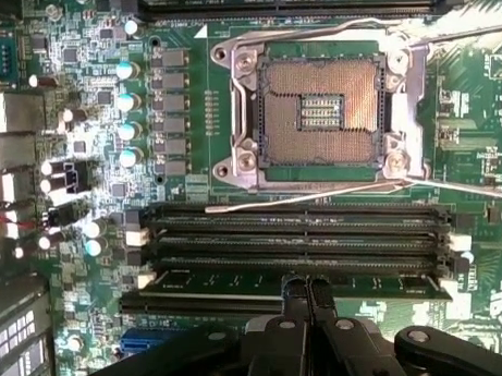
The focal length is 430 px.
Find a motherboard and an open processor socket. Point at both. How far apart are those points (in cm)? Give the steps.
Motherboard: at (474, 117), depth ≈ 19.7 cm
Open processor socket: at (319, 112), depth ≈ 20.2 cm
Difference in the image plane ≈ 7.1 cm
Depth difference = 20.2 - 19.7 = 0.5 cm
Straight-line distance = √(difference in the image plane² + depth difference²) = √(7.1² + 0.5²) = 7.1 cm
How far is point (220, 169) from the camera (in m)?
0.210
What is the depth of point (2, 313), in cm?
19.4
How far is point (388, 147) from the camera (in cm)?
20.0
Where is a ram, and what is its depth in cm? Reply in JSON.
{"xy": [255, 282], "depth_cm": 19.9}
